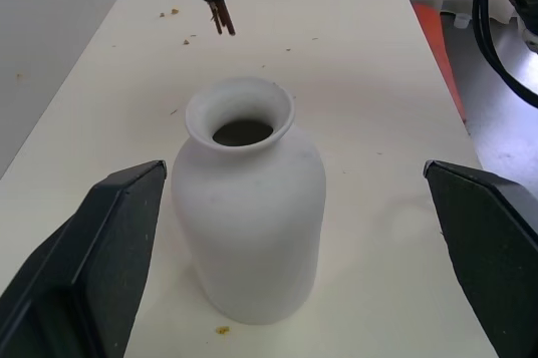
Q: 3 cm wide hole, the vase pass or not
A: no
